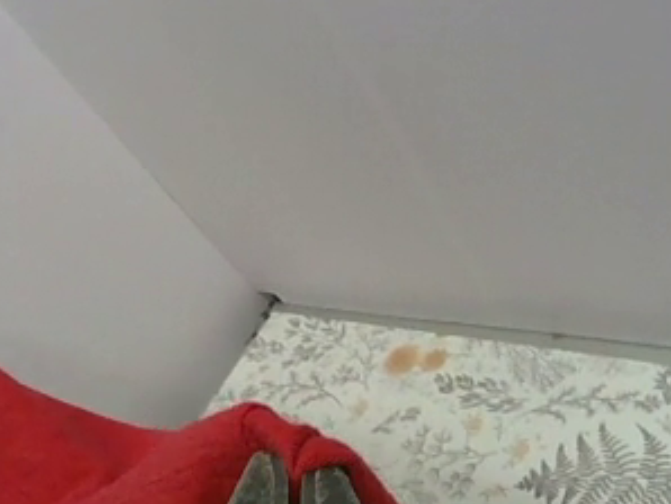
From where the picture was taken, the spot at (284, 271) is about 106.0 cm away.
From where the picture was taken, the spot at (622, 102) is about 60.9 cm away.
From where the picture was taken, the spot at (46, 149) is about 94.9 cm away.
